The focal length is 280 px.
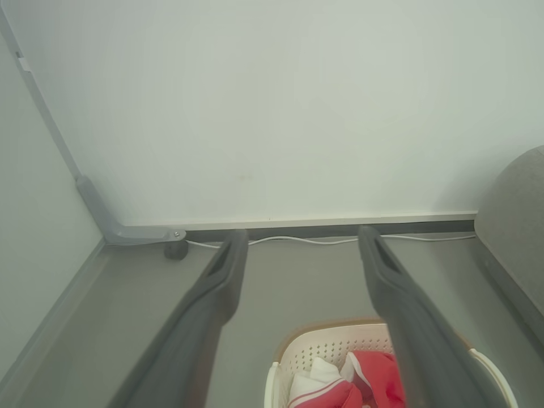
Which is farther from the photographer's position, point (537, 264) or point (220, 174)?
point (220, 174)

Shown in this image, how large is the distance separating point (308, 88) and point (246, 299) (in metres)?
0.502

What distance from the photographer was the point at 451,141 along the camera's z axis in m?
0.641

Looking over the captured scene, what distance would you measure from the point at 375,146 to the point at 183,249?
591 mm

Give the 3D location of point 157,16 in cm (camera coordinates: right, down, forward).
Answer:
(-20.7, -34.5, 54.0)

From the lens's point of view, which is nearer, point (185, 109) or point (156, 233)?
point (185, 109)

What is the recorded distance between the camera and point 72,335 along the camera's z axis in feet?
2.126

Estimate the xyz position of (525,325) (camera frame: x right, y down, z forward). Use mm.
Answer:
(562, 271, 521)

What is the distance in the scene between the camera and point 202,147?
0.694m

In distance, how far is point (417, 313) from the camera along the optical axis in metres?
0.062

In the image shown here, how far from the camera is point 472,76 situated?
1.801 feet

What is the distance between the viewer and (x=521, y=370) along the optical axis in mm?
447

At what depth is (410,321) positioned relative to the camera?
0.062 meters

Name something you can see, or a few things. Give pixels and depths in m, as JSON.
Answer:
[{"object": "basket", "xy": [319, 345], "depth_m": 0.443}]

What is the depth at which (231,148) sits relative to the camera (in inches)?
27.21

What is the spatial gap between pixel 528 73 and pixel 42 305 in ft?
3.752

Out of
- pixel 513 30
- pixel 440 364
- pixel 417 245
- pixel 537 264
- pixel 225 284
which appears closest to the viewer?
pixel 440 364

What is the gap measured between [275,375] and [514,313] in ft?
1.917
